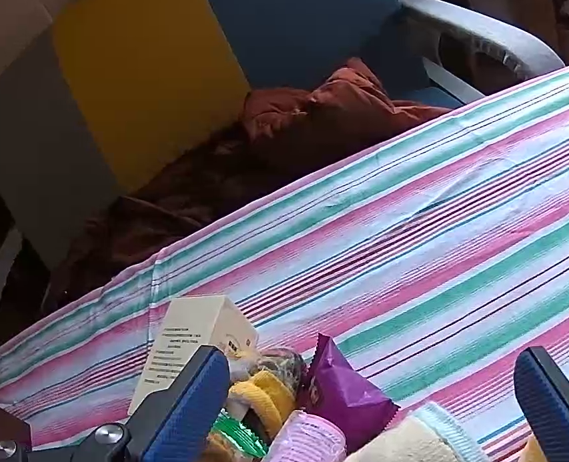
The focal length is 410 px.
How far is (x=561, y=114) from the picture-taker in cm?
32.2

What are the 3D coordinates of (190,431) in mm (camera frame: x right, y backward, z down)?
(-25, -91, 48)

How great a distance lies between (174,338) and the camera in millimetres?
272

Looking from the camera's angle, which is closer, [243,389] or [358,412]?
[358,412]

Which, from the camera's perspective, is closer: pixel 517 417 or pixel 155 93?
pixel 517 417

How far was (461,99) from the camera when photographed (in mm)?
779

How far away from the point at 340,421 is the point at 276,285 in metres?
0.156

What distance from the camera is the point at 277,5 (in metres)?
0.781

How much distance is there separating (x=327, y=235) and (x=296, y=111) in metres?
0.223

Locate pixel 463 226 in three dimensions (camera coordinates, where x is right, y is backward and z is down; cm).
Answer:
(13.5, -29.0, -0.4)

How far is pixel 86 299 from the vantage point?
18.86 inches

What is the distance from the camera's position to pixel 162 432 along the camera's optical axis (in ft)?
0.261

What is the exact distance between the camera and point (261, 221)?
16.07 inches

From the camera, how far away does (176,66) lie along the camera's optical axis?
830 millimetres

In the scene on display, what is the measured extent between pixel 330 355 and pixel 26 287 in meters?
1.140

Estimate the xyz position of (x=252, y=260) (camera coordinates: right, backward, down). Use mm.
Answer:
(-30, -374, 27)

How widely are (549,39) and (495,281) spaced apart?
76.5cm

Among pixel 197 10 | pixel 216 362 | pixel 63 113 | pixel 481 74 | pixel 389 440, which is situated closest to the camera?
pixel 216 362

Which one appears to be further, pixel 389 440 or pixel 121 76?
pixel 121 76

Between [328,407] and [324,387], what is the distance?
0.012m

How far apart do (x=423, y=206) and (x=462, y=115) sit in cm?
13.9

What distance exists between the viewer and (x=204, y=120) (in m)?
0.883

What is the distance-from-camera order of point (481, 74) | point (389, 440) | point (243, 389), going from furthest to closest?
1. point (481, 74)
2. point (243, 389)
3. point (389, 440)
